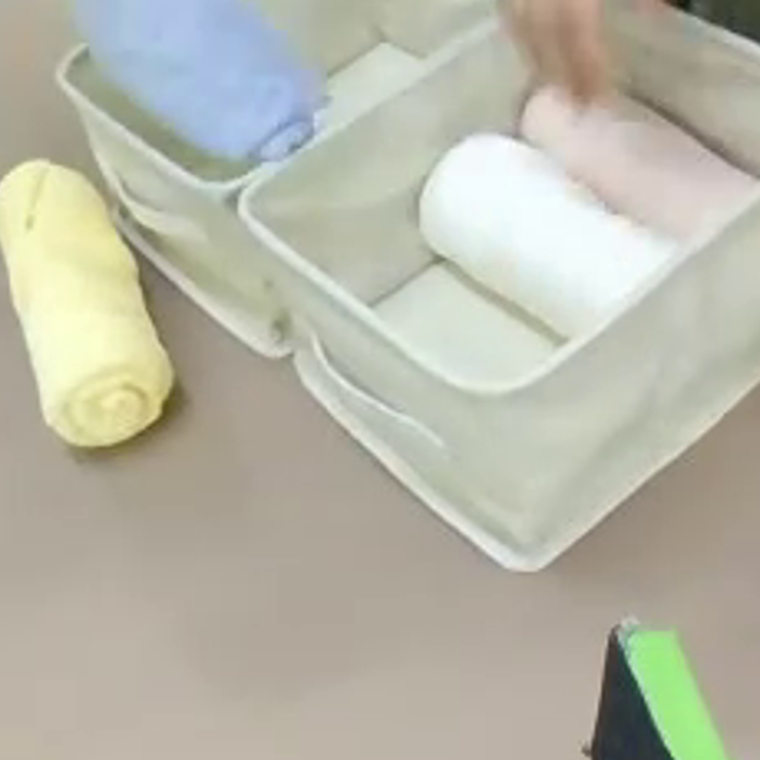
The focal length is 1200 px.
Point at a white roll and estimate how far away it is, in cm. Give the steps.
Position in the image: (500, 209)
Edge pixels: (496, 291), (573, 184)
Size in the image = √((573 − 496)² + (291 − 184)²) = 132 px
Real size ≈ 7.8 cm
Distance from the camera = focal length × real size / size in the image = 1200 × 7.8 / 132 = 70.9 cm
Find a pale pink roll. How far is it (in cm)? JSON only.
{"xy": [612, 143], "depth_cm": 68.9}
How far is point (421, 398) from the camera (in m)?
0.562
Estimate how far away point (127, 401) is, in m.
0.705
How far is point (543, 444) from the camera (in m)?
0.536
